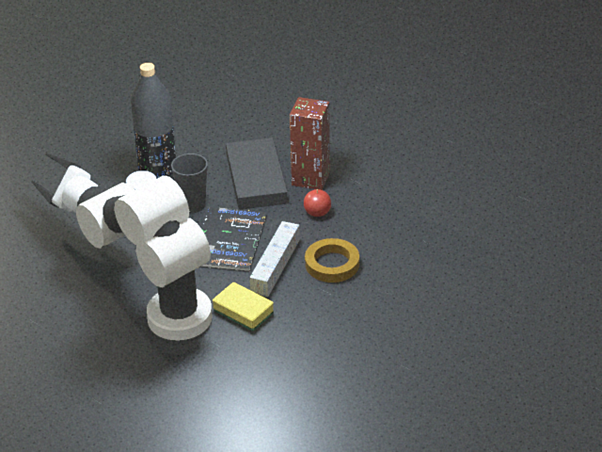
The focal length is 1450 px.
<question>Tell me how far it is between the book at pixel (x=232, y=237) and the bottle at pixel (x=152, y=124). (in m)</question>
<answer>0.30</answer>
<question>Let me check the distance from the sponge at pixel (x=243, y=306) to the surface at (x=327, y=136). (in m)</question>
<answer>0.51</answer>
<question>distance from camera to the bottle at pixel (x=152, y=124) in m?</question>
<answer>3.18</answer>
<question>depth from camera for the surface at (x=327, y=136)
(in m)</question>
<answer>3.26</answer>
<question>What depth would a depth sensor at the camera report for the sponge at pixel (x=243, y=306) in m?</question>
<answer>2.95</answer>
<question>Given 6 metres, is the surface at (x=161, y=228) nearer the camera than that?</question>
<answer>yes</answer>
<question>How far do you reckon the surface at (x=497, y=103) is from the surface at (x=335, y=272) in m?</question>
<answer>0.76</answer>
